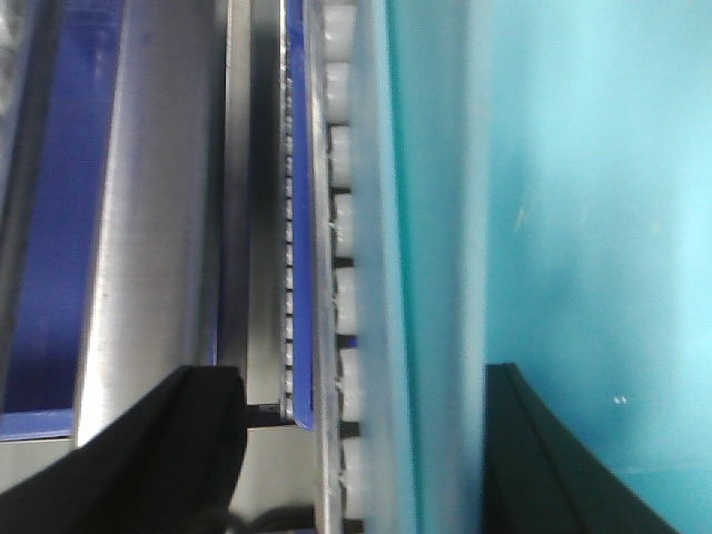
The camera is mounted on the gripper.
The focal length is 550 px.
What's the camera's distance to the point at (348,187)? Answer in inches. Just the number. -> 9.2
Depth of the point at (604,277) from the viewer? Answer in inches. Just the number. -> 7.5
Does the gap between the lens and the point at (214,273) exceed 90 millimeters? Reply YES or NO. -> YES
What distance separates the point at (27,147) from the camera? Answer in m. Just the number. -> 0.264
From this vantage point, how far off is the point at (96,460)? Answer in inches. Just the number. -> 2.9
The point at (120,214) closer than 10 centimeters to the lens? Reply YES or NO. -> NO
